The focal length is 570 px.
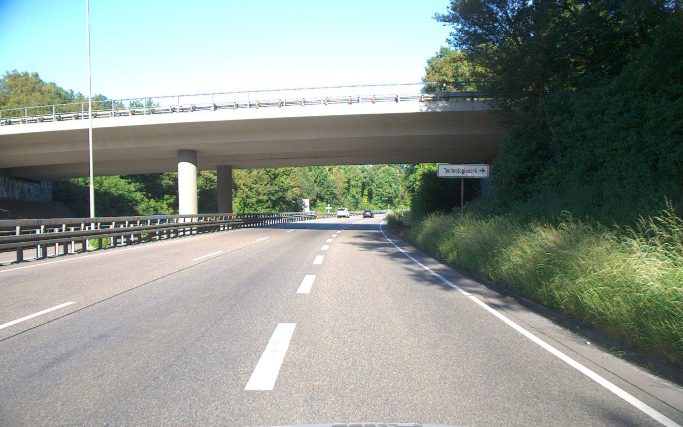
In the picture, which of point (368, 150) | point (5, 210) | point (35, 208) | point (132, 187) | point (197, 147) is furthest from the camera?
point (132, 187)

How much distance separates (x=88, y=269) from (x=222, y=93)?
1964 cm

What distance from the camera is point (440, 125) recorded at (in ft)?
108

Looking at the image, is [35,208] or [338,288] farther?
[35,208]

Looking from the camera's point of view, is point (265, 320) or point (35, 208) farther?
point (35, 208)

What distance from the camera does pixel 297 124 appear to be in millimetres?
33211

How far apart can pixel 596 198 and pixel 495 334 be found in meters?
9.84

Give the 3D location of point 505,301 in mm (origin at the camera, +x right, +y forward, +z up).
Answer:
(2833, 10293, -1567)

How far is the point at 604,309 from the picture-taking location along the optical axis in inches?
285

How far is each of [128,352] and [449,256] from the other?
12560 mm

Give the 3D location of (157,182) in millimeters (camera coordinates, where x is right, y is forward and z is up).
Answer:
(-25482, 77241, 3536)

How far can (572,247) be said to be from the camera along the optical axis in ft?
31.3

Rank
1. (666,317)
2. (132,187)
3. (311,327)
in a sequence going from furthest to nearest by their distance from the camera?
(132,187) → (311,327) → (666,317)

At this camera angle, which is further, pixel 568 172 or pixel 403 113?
pixel 403 113

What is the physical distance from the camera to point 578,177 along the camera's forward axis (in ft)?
62.1

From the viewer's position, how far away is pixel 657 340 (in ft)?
20.2

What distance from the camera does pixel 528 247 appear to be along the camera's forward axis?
1079 cm

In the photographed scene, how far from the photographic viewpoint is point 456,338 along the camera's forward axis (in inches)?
281

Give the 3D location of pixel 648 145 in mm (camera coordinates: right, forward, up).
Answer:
(7909, 15085, 1617)

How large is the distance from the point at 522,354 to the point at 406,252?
50.1 ft

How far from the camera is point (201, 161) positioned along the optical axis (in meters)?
45.5

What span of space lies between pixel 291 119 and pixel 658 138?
20.9m

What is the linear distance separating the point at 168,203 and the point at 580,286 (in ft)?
251
